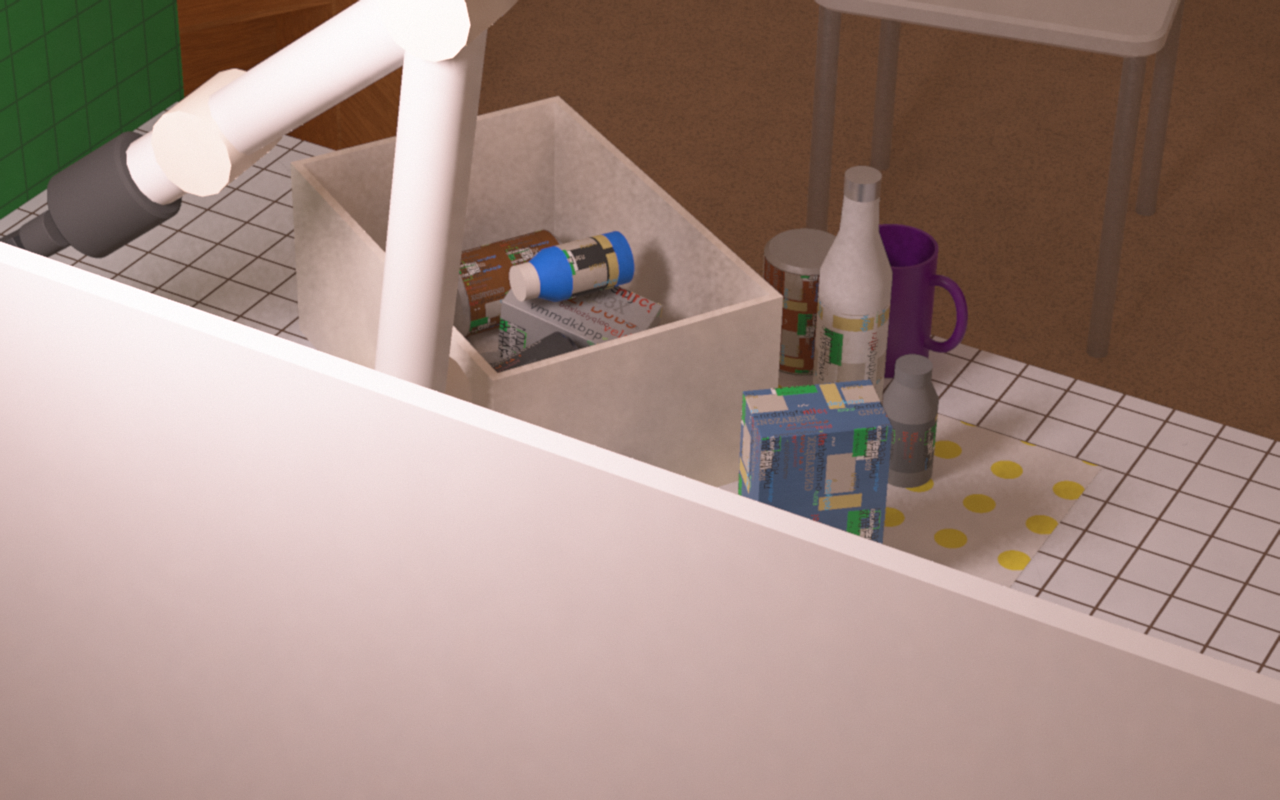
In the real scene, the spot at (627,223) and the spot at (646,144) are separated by 1.66 m, point to point.
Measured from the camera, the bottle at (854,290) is 2.38 m away.
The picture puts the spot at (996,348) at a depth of 3.73 m.
